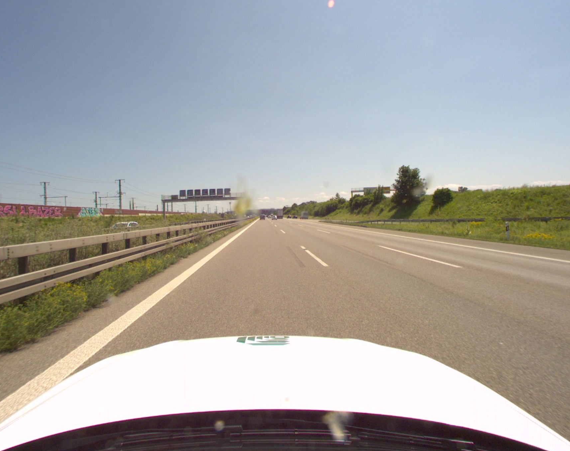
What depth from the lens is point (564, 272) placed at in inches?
343

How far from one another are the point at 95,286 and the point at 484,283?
7869mm

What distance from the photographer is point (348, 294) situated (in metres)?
6.27

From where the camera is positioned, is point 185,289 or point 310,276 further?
point 310,276

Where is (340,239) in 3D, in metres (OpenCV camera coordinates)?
(3.23, 0.83, 19.81)

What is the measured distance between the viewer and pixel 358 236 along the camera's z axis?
22.9 metres

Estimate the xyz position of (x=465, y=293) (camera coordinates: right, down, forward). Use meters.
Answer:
(3.33, 1.24, 6.37)

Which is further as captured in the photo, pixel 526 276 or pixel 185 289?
pixel 526 276

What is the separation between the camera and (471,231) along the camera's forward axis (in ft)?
71.5

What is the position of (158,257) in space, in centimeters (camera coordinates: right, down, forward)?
(-396, 96, 977)

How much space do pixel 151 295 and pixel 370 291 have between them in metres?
4.24

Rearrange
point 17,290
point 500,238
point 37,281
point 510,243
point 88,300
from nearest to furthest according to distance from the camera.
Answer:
point 17,290 < point 37,281 < point 88,300 < point 510,243 < point 500,238

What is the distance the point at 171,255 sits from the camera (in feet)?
32.8

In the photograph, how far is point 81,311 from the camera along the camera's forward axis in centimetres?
483

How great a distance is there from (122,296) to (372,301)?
15.2 ft

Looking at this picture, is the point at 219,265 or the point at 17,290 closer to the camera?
the point at 17,290

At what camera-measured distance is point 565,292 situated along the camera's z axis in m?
6.62

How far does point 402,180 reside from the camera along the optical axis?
211 feet

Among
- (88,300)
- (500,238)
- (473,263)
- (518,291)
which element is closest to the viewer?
(88,300)

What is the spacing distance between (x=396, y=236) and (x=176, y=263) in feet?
54.8

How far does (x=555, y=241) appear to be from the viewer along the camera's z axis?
15221mm

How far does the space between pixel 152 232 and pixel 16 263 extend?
5126 mm

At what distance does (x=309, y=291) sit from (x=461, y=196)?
54960 mm
